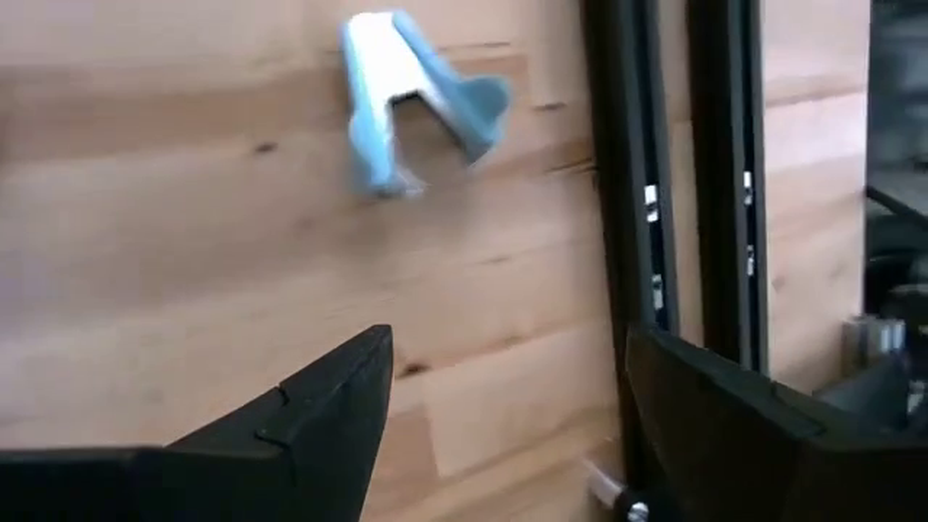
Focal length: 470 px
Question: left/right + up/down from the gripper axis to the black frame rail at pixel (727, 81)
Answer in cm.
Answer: It's 9.6 centimetres to the right and 5.7 centimetres up in the gripper's frame.

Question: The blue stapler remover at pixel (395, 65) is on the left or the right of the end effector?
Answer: That's left.

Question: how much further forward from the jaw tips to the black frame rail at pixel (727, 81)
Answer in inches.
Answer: The black frame rail at pixel (727, 81): 4.6 inches.

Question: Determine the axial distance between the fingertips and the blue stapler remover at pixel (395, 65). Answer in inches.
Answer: Roughly 2.3 inches ahead of the tips.

